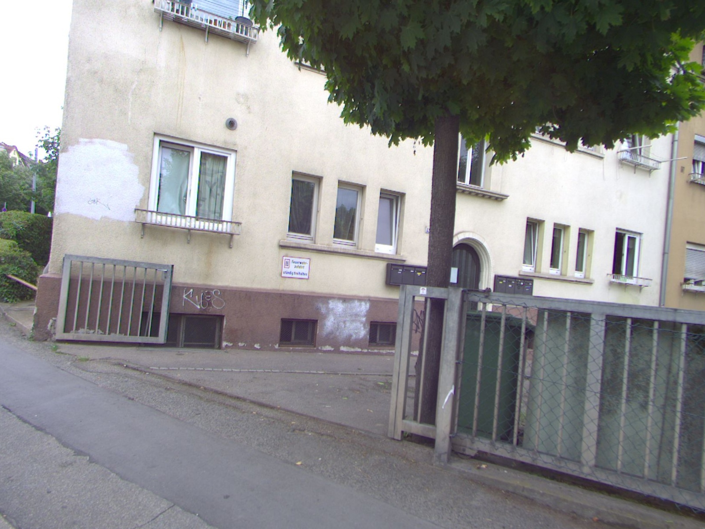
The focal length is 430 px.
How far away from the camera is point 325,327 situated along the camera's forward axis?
7.48m

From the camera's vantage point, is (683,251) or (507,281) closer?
(507,281)

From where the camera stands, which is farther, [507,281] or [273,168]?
[507,281]

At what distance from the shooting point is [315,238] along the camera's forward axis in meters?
7.65

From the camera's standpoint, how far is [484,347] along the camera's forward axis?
3.24m

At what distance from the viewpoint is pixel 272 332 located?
7058mm

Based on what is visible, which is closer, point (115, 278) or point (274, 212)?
point (115, 278)

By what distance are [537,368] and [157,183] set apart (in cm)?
572

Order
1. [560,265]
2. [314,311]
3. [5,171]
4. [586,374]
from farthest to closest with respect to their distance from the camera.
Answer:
[5,171]
[560,265]
[314,311]
[586,374]

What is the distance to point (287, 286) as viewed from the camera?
726 cm

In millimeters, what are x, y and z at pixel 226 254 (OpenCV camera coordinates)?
(-1993, -152, 6833)

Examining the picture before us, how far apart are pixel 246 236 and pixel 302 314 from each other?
5.10 feet

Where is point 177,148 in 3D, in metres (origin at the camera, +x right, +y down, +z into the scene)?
(-2.70, -1.72, 6.68)

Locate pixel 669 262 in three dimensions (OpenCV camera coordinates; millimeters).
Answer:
(8640, -55, 12073)

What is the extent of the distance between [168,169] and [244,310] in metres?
2.38

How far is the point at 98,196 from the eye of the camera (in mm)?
6035

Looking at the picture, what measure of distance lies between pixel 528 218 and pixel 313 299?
5.44 metres

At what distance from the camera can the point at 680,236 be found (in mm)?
12280

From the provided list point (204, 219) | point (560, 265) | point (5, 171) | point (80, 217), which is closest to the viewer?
point (80, 217)

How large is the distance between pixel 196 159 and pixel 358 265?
3.18 m

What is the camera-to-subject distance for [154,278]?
6.35 m

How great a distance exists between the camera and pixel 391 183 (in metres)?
8.11

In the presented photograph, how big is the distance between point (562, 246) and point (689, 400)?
839cm
